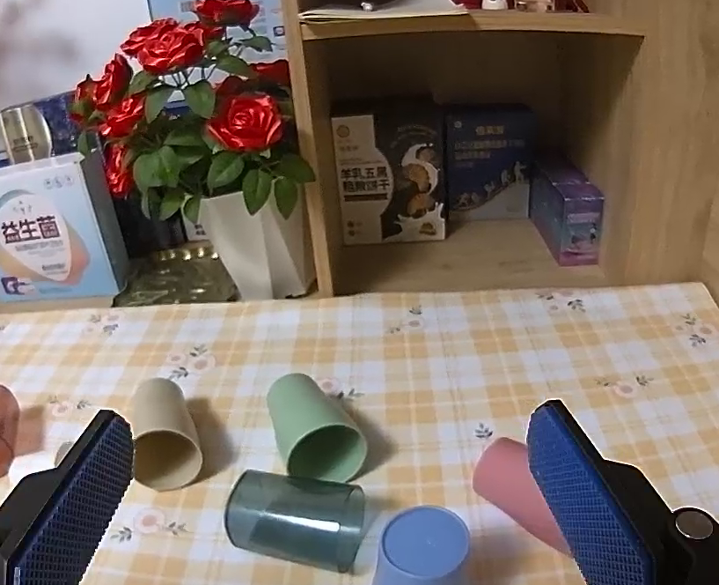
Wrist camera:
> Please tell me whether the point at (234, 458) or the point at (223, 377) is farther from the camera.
the point at (223, 377)
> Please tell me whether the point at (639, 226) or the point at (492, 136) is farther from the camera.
the point at (492, 136)
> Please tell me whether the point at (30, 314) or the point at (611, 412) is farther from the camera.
the point at (30, 314)
